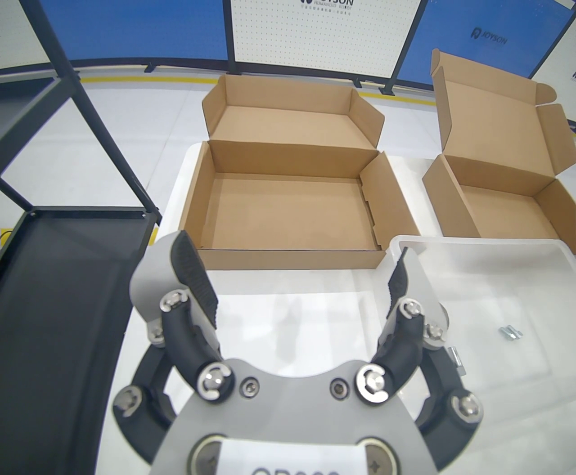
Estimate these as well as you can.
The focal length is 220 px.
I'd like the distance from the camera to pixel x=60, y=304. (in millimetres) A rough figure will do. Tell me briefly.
Maybe 418 millimeters.

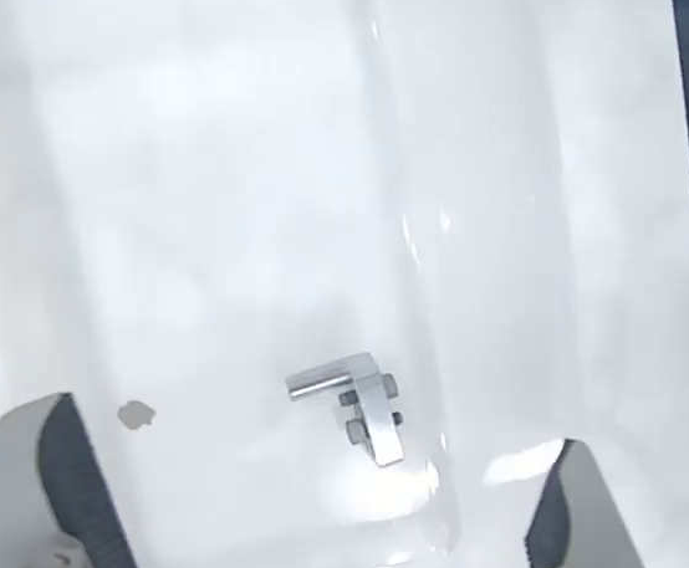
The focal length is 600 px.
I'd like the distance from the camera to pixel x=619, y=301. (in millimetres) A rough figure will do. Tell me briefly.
Maybe 262 millimeters.

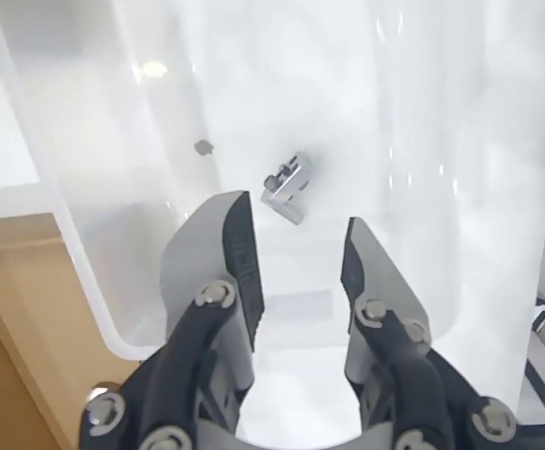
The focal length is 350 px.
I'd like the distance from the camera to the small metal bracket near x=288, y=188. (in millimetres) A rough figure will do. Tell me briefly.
Maybe 242 millimeters.

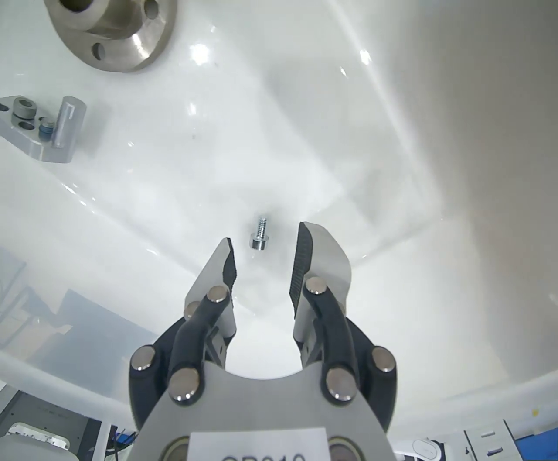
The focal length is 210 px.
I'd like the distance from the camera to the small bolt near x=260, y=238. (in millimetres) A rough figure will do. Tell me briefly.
Maybe 153 millimeters.

